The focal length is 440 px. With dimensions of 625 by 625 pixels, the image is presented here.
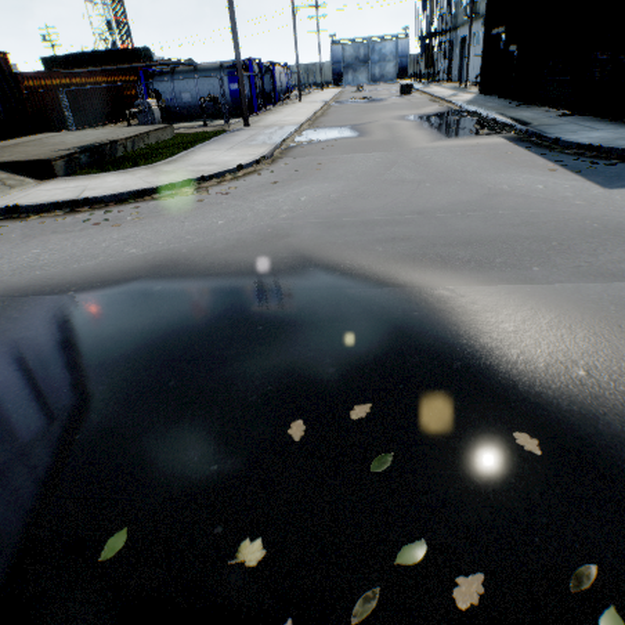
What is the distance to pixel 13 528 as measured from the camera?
8.10ft

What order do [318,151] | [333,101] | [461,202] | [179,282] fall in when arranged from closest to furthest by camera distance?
[179,282], [461,202], [318,151], [333,101]

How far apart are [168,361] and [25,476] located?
52.0 inches

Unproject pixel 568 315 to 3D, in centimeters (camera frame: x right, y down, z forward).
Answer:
(231, 3, 398)

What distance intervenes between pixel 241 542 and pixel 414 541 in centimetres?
88

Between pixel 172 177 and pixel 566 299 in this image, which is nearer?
pixel 566 299

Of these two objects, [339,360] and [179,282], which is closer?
[339,360]

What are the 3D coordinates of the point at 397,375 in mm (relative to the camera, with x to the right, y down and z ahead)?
(654, 482, 3415)

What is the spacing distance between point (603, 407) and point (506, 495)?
1.09 metres

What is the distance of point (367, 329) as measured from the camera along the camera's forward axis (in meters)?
4.04

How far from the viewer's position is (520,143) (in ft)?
39.4

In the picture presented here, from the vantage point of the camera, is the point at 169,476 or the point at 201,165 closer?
the point at 169,476

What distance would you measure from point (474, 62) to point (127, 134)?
3410cm

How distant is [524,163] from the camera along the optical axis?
969 cm

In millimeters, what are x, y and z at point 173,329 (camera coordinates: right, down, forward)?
(-1357, 165, 4318)

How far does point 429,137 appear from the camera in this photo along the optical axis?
14.2 m

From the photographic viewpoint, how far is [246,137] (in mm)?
16382

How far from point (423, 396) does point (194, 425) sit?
164 cm

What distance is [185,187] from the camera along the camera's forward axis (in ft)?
32.9

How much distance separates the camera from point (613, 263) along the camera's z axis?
16.0ft

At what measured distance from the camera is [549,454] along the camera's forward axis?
8.65ft

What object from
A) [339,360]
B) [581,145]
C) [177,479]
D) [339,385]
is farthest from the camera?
[581,145]

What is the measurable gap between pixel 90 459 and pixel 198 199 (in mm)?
6989
